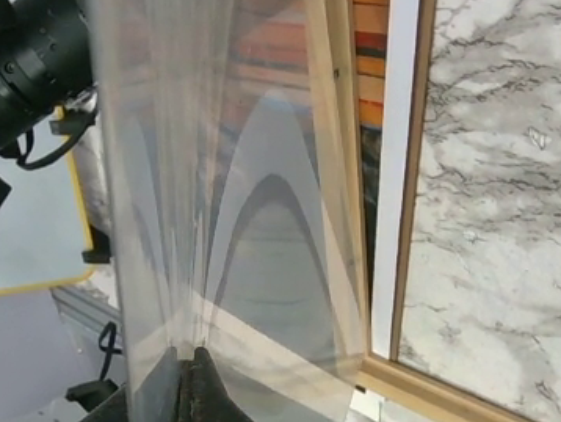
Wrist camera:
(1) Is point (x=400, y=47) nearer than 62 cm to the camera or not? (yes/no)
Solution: Yes.
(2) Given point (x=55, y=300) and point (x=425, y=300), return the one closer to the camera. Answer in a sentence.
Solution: Point (x=425, y=300) is the nearer one.
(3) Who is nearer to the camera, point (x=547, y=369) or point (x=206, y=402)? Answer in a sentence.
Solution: It's point (x=206, y=402).
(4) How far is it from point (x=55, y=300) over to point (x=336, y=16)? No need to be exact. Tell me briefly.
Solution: Just about 69 cm.
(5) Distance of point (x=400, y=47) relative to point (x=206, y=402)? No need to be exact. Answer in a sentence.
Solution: That's roughly 26 cm.
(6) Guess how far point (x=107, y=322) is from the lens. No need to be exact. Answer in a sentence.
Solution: It's about 78 cm away.
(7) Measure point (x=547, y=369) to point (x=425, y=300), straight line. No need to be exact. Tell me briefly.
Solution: Close to 8 cm.
